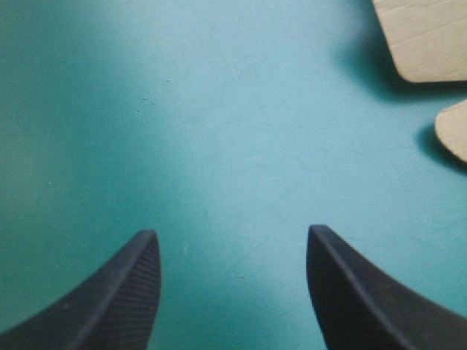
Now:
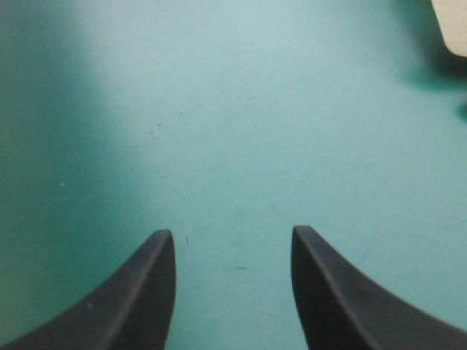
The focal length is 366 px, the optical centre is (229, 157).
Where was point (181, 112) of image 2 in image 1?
[168, 79]
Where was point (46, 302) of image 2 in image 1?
hidden
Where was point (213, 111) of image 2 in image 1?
[203, 77]
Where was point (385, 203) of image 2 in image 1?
[385, 199]
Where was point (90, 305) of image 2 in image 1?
on the gripper
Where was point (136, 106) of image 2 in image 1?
[114, 72]
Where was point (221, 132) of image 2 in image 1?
[213, 108]
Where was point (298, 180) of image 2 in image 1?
[296, 172]
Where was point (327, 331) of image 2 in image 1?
on the gripper
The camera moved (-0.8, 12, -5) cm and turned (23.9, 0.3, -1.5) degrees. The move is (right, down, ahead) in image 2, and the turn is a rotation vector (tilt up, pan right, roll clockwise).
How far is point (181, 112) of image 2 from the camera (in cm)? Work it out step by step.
Same point in image 1: (168, 79)
Lens distortion: small
Corrected for the turn = (168, 79) rotated by (-23.9, -0.3, 1.5) degrees = (166, 232)
Shift in y = 232 − 112 = 120 px
Pixels from centre = 232 − 157 = 75 px
Depth = (focal length × move down − pixels from centre × move ahead) / shift = (366 × 12 − 75 × (-5)) / 120 = (4392 − (-375)) / 120 = 4767 / 120 = 39.7 cm
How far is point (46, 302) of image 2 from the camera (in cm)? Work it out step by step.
Same point in image 1: hidden, so can't triangulate
Depth by eye ≈ 26.2 cm
